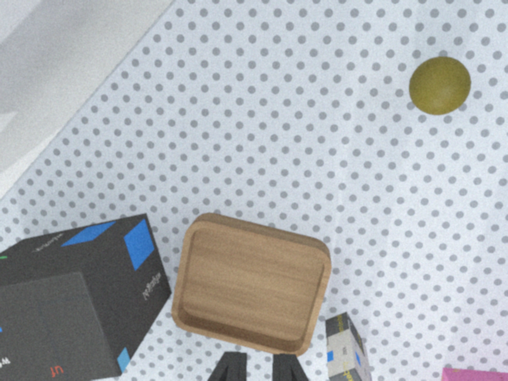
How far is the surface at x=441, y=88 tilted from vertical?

80°

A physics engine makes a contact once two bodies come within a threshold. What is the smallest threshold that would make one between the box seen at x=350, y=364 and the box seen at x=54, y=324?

9.3 cm

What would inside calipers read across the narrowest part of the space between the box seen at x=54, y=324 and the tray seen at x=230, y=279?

0.4 cm

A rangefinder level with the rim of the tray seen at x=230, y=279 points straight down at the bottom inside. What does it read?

1.1 cm

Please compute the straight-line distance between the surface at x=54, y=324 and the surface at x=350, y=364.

13.8 cm

